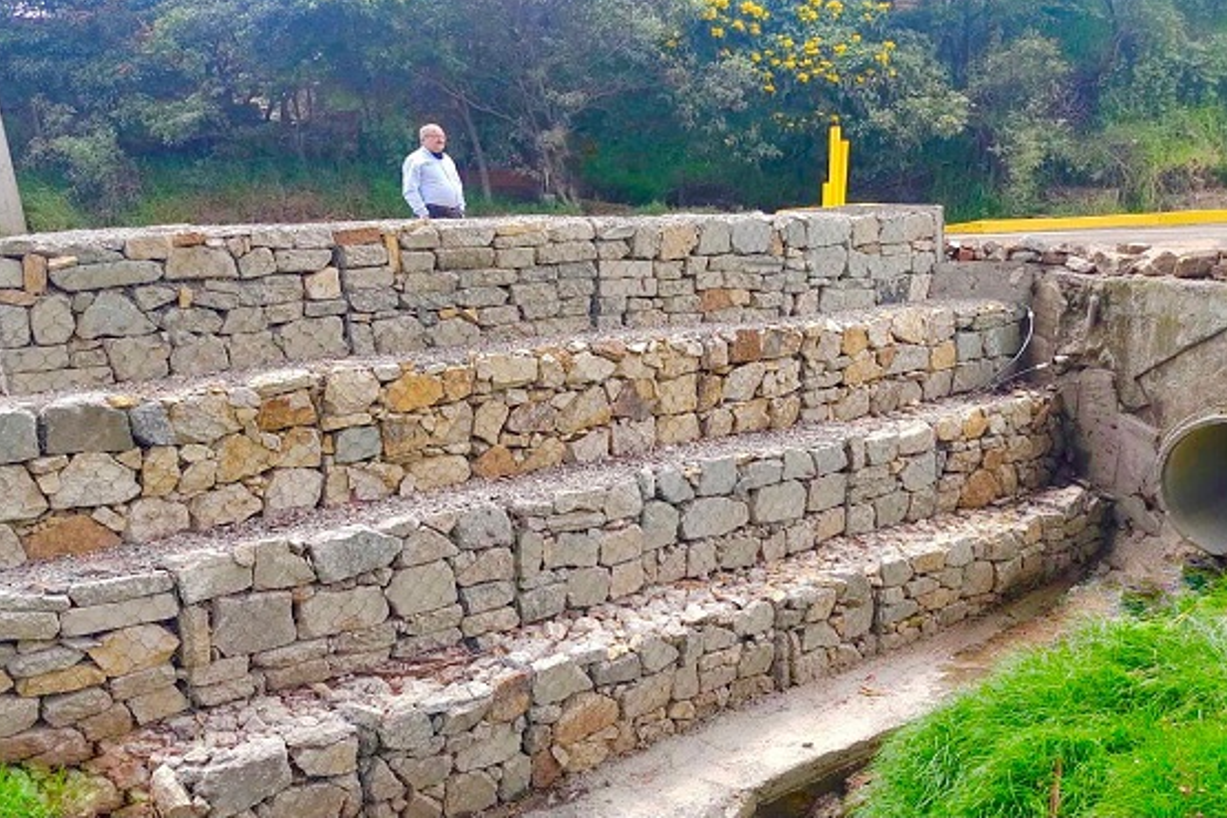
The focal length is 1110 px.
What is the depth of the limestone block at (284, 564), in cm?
603.1
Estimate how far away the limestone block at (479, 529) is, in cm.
673.4
